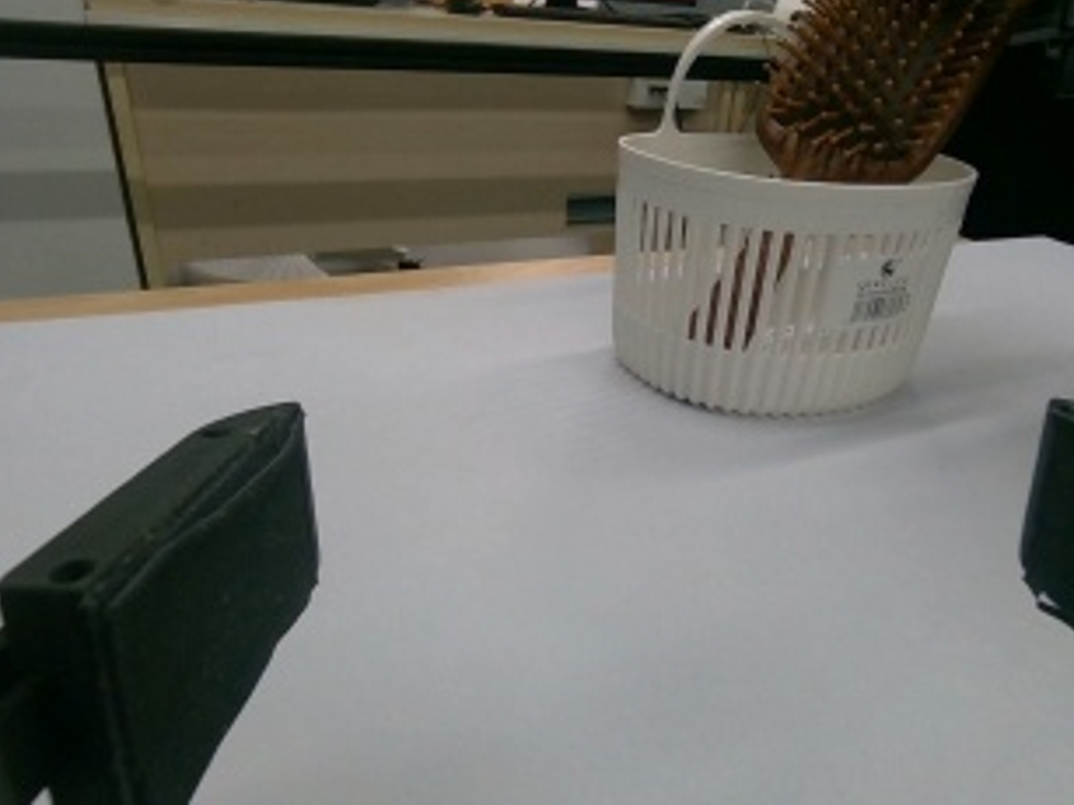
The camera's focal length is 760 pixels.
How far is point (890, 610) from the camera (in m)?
0.224
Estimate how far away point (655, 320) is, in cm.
32.6
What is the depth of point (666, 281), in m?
0.316
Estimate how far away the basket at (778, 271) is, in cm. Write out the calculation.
Physical span ≈ 14.1 cm
Edges: (621, 172), (940, 279)
Apparent span = √((940 − 621)² + (279 − 172)²) = 336 px
Depth = focal length × physical span ÷ apparent span = 760 × 14.1 ÷ 336 = 31.9 cm
